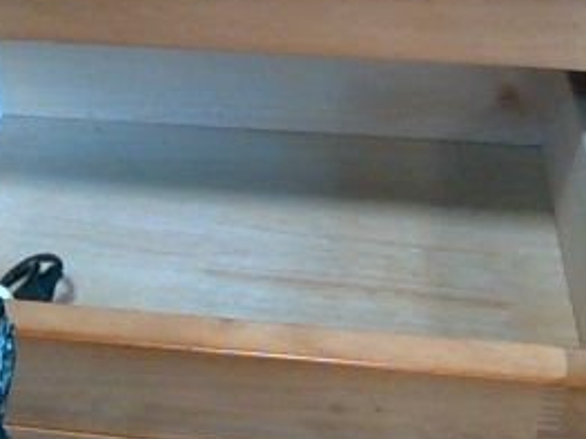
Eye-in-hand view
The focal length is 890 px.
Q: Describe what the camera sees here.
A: The camera looks down into an open, light wooden drawer that is mostly empty. A small dark object with a loop sits at the left near the front panel, and part of something dark and bluish shows at the left edge of the picture. A shadow falls across the back of the drawer.
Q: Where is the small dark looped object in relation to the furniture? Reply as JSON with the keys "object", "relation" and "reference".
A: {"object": "small dark looped object", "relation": "in", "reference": "open wooden drawer"}
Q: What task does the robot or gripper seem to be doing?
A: It seems to be putting something into a drawer or taking something out of it, though one photo can't show which.
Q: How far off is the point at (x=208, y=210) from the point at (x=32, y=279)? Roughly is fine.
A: 11 centimeters
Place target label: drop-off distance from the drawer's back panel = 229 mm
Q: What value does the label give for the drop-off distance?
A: The label gives a drop-off distance of 229 mm.
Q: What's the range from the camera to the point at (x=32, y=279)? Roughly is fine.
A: 40 centimeters
